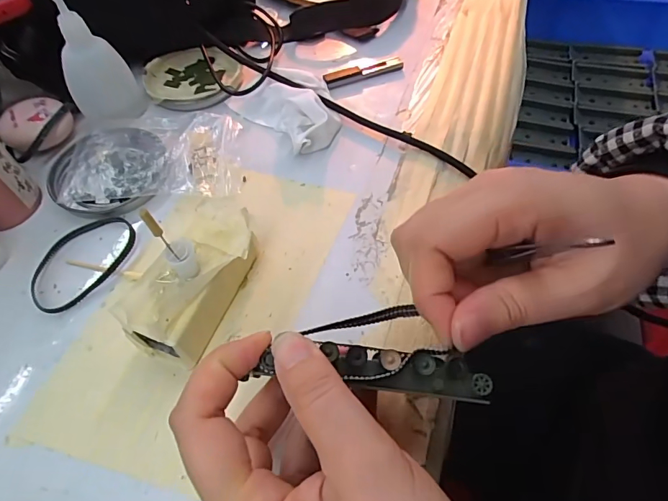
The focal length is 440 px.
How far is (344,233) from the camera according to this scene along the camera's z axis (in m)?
0.28

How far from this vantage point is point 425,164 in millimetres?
302

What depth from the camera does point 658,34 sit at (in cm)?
61.6

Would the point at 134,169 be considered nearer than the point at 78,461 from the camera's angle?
No

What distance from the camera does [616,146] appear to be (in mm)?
225

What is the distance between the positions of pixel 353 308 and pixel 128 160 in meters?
0.20

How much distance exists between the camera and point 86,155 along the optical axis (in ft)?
1.03

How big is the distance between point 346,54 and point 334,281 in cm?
23.3

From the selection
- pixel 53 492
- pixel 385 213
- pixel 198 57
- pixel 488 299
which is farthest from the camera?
pixel 198 57

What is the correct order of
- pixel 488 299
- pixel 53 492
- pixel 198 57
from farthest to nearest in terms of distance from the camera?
pixel 198 57
pixel 53 492
pixel 488 299

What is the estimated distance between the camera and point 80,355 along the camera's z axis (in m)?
0.24

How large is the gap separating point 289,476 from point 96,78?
29.5cm

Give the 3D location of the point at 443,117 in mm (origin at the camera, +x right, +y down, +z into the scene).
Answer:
(81, -98, 323)

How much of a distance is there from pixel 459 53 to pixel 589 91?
0.33m

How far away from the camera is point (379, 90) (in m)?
0.36

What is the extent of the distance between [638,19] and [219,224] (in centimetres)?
69.4

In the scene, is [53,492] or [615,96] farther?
[615,96]

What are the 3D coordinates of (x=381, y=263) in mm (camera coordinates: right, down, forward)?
(28, 8, 262)

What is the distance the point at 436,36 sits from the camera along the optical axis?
0.40 m

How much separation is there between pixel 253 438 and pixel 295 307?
3.10 inches

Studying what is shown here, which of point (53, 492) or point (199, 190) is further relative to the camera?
point (199, 190)

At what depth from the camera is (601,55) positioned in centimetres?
62.6

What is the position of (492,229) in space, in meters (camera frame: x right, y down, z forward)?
(0.060, -0.008, 0.167)
